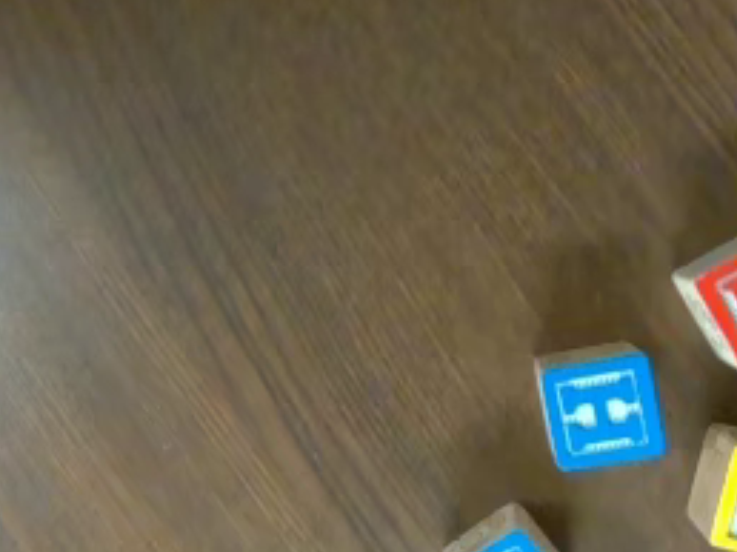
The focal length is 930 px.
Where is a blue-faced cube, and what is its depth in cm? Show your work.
Position in the image: (598, 390)
Edge pixels: (591, 350), (611, 466)
Size in the image = sqrt((611 - 591)^2 + (466 - 350)^2) = 118 px
Actual size ≈ 3.4 cm
Depth = focal length * actual size / size in the image = 930 * 3.4 / 118 = 26.8 cm
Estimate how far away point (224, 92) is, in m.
0.31
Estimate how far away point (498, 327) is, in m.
0.30
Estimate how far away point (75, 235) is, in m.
0.33
